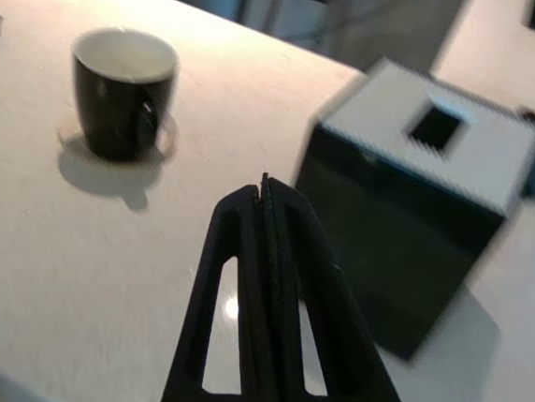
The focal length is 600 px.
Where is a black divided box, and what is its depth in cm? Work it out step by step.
Location: (419, 155)
Endpoints: (311, 136), (482, 252)
Size in the image = √((482 − 311)² + (252 − 136)²) = 207 px
Real size ≈ 11.5 cm
Depth = focal length × real size ÷ size in the image = 600 × 11.5 ÷ 207 = 33.3 cm
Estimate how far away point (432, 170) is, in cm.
32.6
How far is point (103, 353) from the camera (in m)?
0.390
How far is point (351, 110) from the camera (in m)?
0.360
